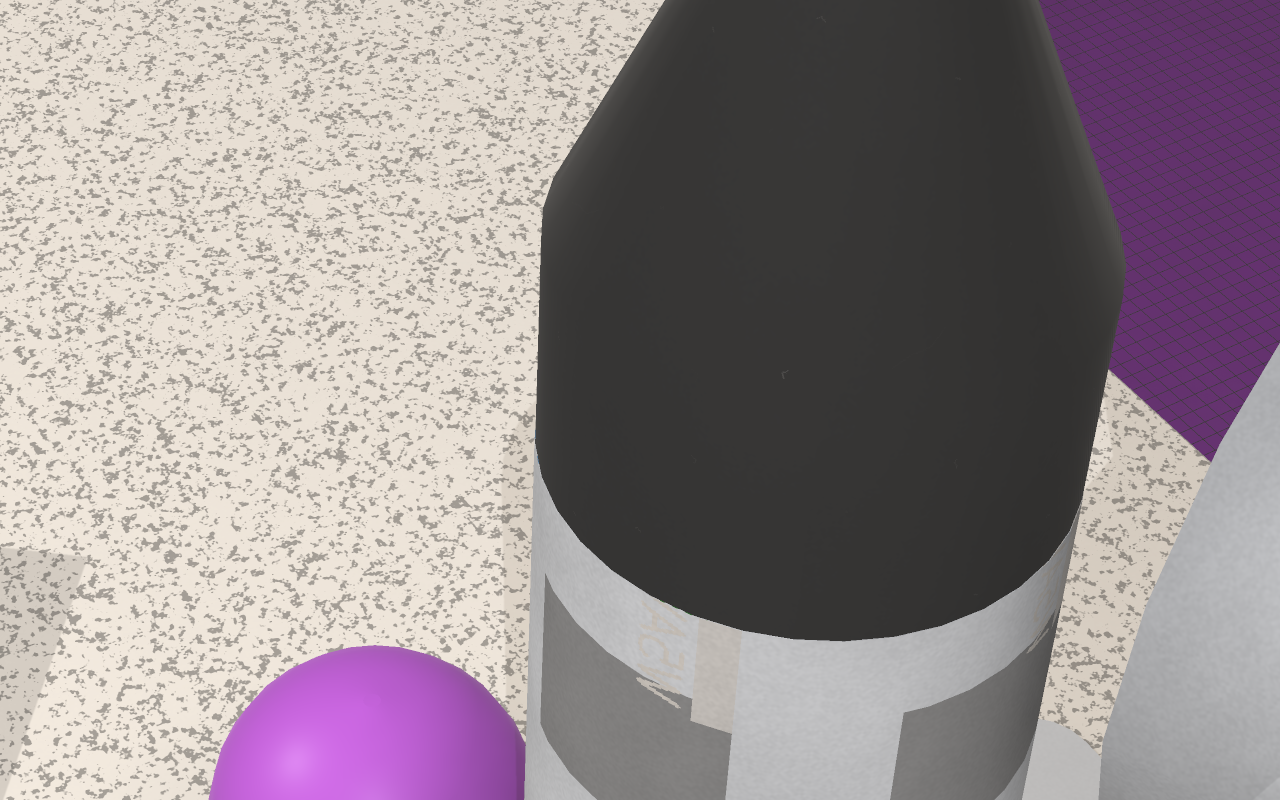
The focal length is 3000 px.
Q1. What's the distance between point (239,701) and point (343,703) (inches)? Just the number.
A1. 3.1

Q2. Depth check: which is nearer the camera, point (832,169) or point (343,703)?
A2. point (832,169)

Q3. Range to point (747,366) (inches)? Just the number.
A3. 14.2

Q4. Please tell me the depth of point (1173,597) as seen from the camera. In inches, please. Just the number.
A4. 15.4

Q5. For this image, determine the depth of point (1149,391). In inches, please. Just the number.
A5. 75.8

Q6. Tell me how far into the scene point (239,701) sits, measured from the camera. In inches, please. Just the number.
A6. 22.6

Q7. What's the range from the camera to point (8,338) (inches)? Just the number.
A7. 25.4

